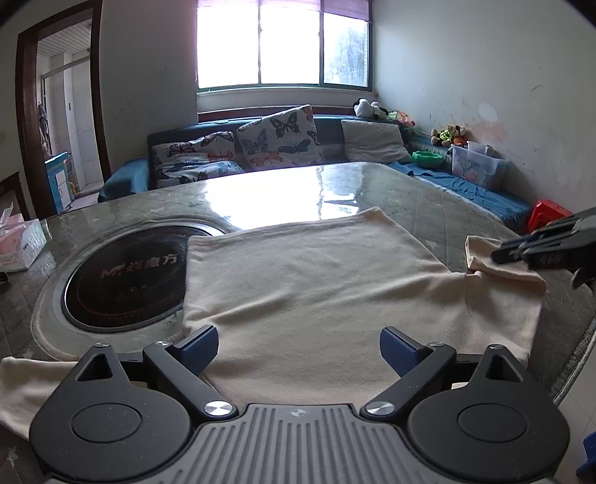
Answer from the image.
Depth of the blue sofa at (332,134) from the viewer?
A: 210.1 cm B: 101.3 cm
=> A
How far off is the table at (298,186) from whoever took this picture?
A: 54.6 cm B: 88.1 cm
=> A
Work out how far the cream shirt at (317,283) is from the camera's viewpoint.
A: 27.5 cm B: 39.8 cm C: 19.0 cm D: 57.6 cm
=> A
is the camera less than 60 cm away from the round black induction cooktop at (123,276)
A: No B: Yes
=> B
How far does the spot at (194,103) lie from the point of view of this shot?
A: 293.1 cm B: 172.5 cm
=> B
